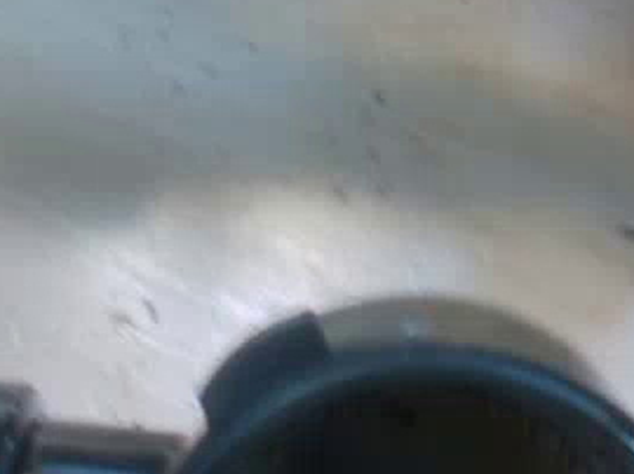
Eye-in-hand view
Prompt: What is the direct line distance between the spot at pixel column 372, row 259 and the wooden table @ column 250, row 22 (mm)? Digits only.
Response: 52

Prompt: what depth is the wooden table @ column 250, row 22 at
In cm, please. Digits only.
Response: 27.6

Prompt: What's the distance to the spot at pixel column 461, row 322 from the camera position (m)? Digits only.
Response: 0.277

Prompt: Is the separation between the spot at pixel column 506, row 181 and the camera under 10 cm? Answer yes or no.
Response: no

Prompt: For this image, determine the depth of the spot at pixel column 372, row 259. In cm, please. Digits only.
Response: 27.9

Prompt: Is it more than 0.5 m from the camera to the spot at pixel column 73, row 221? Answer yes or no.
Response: no

